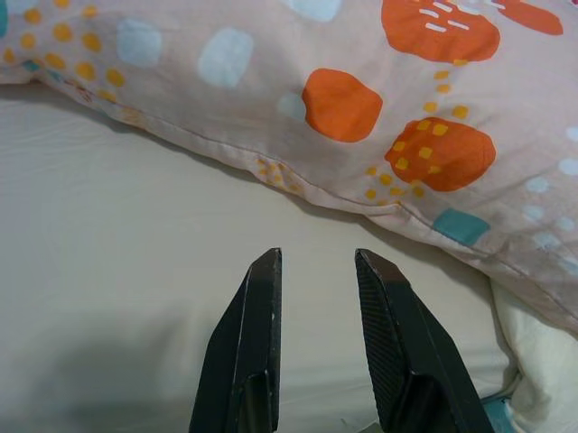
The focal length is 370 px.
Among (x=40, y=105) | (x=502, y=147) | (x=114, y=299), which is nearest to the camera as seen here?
(x=502, y=147)

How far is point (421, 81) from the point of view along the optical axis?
0.881ft

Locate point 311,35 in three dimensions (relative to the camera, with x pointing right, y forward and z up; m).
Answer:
(0.018, 0.270, 0.132)

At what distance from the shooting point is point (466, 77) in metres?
0.267

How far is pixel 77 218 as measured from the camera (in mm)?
315

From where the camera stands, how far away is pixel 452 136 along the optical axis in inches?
10.41

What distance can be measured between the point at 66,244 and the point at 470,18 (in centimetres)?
37.7

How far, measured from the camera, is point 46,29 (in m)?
0.291

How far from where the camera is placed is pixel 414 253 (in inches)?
13.52

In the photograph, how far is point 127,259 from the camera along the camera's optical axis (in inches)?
11.98

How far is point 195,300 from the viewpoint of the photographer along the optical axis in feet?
0.974

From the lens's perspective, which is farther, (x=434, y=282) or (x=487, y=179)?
(x=434, y=282)

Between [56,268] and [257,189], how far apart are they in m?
0.180

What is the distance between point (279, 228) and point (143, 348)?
147 millimetres

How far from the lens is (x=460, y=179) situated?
271 millimetres

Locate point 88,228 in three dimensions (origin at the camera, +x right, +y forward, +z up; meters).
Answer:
(-0.170, 0.312, -0.014)

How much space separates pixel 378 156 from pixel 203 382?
241mm

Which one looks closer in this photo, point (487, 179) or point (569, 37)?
point (487, 179)

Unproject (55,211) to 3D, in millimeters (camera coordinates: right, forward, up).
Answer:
(-201, 316, 1)

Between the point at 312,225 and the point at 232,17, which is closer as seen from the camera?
the point at 232,17

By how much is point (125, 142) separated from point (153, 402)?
232mm

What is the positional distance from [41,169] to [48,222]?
58 millimetres

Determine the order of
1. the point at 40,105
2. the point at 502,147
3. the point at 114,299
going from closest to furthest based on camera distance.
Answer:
the point at 502,147 < the point at 114,299 < the point at 40,105
